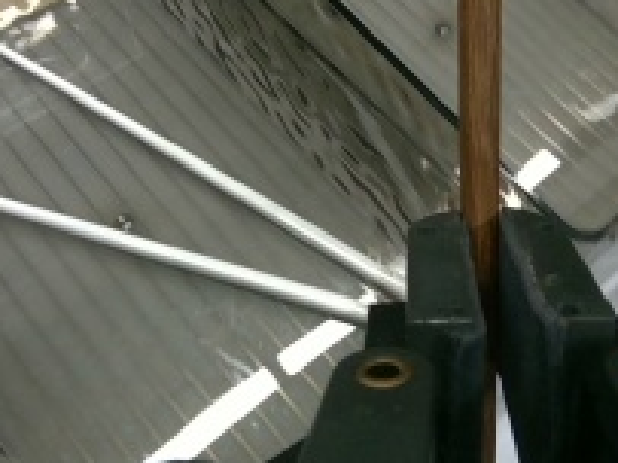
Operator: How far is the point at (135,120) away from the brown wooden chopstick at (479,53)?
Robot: 23.5 cm
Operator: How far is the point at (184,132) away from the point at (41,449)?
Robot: 13.2 cm
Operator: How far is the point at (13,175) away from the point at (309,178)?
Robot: 11.7 cm
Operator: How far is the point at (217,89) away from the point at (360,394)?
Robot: 25.2 cm
